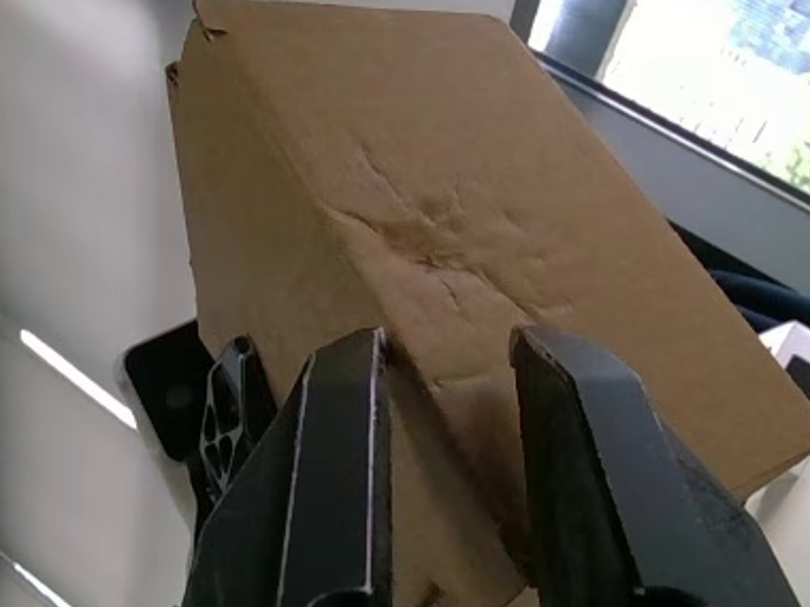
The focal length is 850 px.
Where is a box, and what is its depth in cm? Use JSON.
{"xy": [448, 188], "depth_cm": 12.8}
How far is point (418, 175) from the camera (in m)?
0.127
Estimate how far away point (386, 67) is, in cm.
14.3
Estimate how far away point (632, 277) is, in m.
0.134
